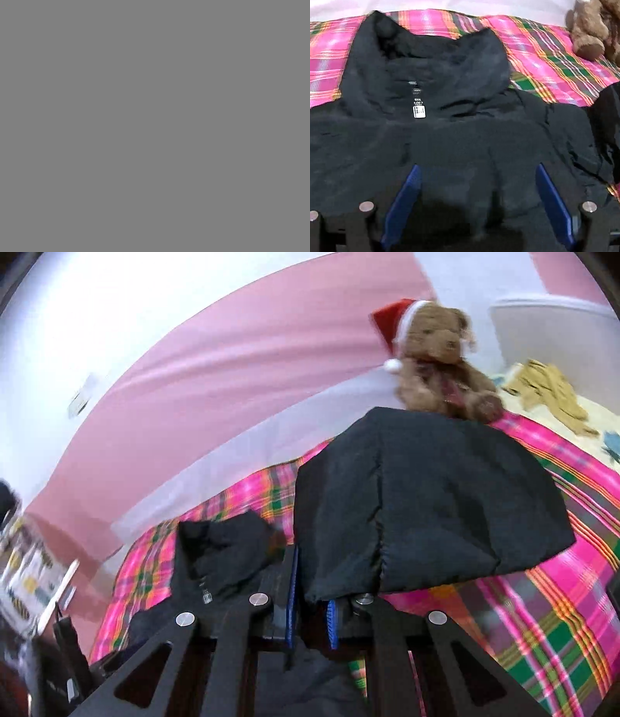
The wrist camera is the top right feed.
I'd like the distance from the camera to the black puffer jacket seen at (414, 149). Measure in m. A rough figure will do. 0.24 m
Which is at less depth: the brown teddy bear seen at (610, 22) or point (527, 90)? point (527, 90)
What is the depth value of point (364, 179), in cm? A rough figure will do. 20 cm
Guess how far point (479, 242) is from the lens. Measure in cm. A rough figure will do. 18 cm
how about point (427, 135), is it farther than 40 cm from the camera no
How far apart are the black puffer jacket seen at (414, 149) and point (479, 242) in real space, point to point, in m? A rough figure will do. 0.13 m
